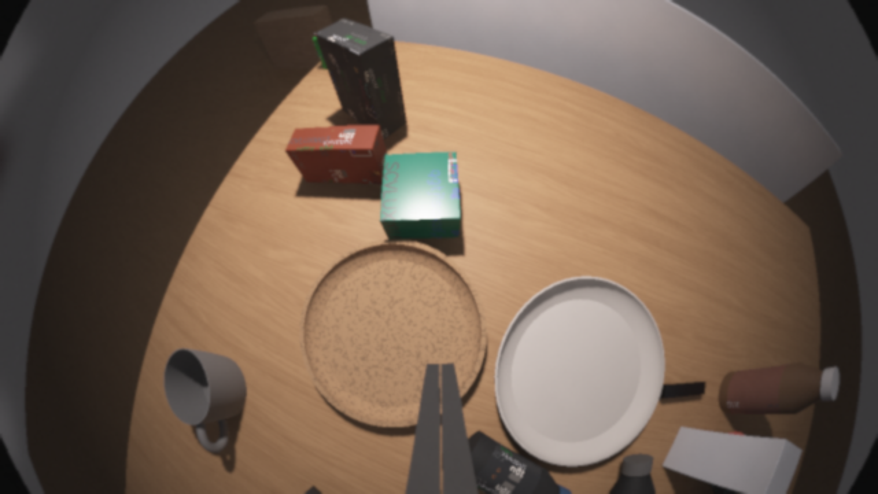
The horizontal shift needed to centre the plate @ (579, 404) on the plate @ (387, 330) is 0.18 m.
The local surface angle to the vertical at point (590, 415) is 90 degrees.
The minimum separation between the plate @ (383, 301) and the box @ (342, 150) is 0.07 m.
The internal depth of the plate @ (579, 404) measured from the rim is 0.02 m.
